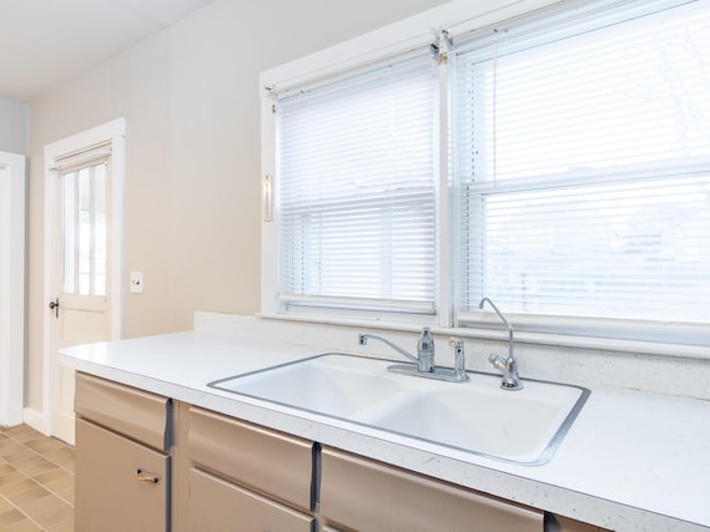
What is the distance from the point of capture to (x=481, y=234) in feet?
4.91

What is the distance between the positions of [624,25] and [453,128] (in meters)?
0.54

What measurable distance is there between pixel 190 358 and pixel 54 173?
2.59 metres

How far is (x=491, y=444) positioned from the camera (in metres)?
1.19

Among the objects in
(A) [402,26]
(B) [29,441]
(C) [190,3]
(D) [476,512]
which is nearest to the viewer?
(D) [476,512]

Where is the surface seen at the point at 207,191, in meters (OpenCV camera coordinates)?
(-0.76, -0.39, 2.30)

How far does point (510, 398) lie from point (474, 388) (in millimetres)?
104

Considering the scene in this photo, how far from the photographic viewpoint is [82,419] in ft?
5.30

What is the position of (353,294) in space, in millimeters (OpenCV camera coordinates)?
(-5, 115, 1791)

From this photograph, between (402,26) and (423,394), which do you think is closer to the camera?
(423,394)

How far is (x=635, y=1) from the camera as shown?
4.03ft

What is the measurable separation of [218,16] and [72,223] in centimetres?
191

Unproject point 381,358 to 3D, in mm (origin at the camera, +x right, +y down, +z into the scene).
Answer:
(95, 336, 1626)

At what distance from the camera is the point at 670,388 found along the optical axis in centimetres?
114

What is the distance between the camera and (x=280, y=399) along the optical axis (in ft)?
4.77

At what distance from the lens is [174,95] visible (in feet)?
8.07

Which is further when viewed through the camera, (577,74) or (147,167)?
(147,167)

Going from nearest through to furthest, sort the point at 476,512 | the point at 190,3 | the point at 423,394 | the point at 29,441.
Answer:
the point at 476,512, the point at 423,394, the point at 190,3, the point at 29,441

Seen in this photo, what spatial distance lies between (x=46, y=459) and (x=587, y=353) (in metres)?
3.29

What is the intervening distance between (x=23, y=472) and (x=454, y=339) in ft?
9.39

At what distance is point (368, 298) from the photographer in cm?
174

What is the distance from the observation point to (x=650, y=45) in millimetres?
1219

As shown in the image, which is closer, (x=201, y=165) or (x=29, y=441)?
(x=201, y=165)
